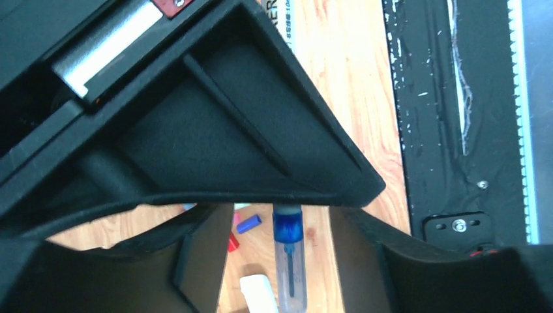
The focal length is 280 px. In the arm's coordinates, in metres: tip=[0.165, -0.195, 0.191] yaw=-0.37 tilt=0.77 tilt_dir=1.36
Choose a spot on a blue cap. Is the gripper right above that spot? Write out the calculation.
Blue cap: pixel (252, 222)
Going straight down, the gripper lands at: (306, 158)
Error right in the image ≈ -0.062 m
Error up in the image ≈ -0.079 m
Image right, in the arm's axes = (cos(yaw), sin(yaw)) = (cos(-0.37), sin(-0.37)) = (0.932, -0.362)
Image up, in the arm's axes = (-sin(yaw), cos(yaw)) = (0.362, 0.932)
Move = error right × image right + error up × image up = -0.062 × (0.932, -0.362) + (-0.079) × (0.362, 0.932) = (-0.086, -0.051) m
Target = tip + move = (0.165, -0.195) + (-0.086, -0.051) = (0.079, -0.246) m
Distance to move = √((-0.086)² + (-0.051)²) = 0.100 m
Lined up (within 0.02 m)? 0.100 ≥ 0.02, so no
